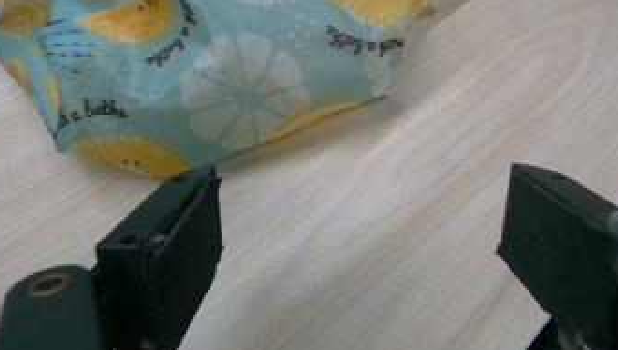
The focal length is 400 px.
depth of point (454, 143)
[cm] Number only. 15
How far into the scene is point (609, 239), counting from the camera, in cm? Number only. 6
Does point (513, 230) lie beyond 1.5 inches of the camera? yep
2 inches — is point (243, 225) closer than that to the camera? nope
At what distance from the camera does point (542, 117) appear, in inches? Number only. 6
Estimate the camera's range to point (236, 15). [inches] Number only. 5
